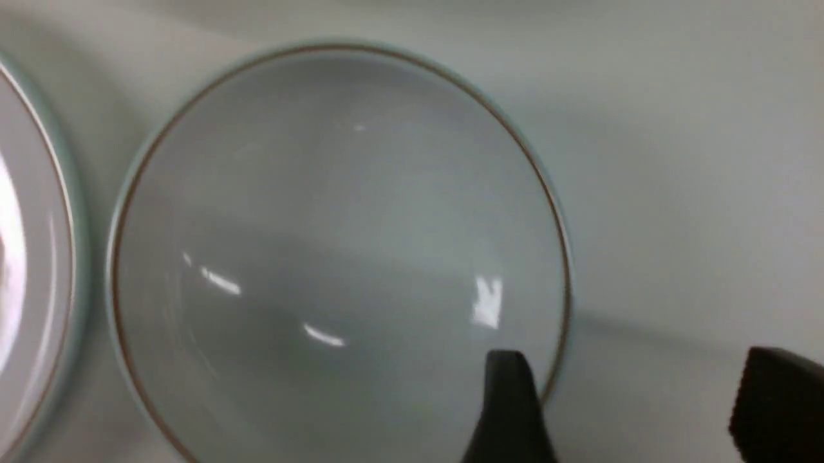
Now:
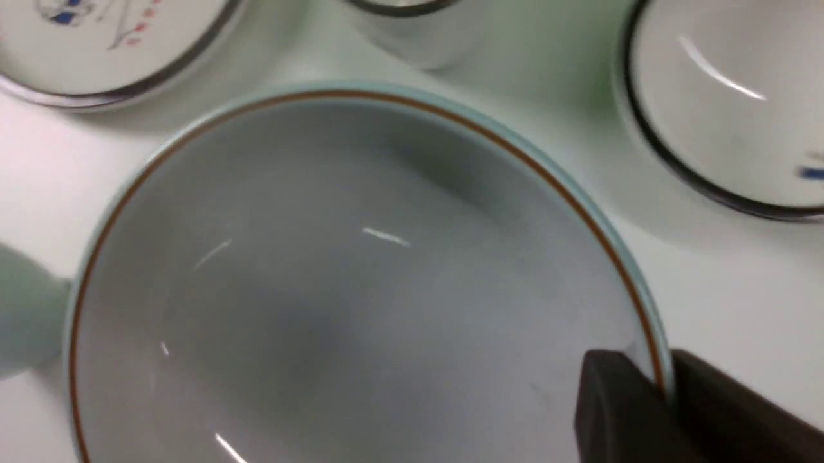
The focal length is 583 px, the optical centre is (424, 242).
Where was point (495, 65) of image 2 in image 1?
out of view
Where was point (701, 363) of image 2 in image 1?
on the gripper
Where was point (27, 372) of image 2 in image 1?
out of view
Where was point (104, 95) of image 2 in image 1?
out of view
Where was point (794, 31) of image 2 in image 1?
out of view
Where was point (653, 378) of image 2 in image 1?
on the gripper
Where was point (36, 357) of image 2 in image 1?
out of view
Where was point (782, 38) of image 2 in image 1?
out of view
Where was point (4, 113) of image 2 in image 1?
out of view
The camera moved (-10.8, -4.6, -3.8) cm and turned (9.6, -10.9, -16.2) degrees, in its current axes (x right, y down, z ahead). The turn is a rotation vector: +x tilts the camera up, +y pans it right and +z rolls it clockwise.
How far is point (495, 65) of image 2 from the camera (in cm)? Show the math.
In image 1: out of view, so can't triangulate
Depth ≈ 29.1 cm
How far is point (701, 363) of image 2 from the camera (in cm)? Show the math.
In image 1: it moves with the camera, so can't triangulate
Depth ≈ 10.3 cm
